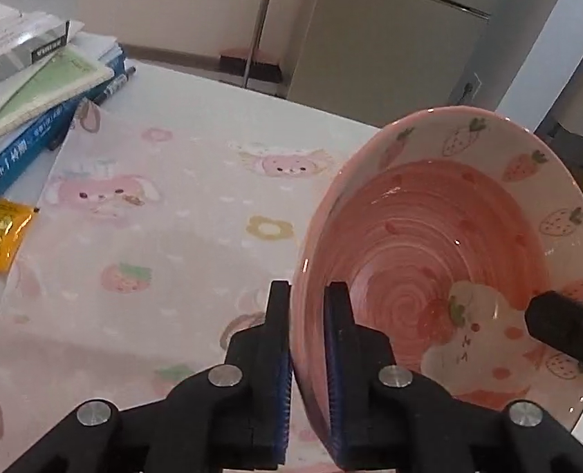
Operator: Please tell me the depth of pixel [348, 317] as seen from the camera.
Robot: 10.4 cm.
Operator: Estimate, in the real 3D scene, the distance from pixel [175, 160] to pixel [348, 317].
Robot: 27.6 cm.
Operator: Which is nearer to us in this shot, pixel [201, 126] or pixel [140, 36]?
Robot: Pixel [201, 126].
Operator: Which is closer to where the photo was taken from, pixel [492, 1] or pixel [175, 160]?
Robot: Pixel [175, 160].
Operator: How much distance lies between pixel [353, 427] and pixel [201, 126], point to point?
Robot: 35.1 cm.
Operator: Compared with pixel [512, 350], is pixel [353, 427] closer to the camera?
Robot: Yes.
